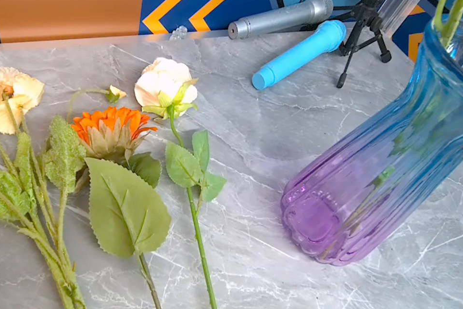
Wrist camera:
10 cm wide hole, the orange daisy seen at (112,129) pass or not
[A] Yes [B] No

[A]

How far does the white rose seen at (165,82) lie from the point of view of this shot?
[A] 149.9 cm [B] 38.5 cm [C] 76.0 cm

[B]

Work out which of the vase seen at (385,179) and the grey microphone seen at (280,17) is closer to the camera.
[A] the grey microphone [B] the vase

[B]

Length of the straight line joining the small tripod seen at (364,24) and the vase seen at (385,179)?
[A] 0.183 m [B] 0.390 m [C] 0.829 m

[B]

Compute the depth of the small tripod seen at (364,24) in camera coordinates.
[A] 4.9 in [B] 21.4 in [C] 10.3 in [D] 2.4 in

[B]

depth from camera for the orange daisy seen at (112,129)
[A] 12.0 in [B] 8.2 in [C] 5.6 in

[A]

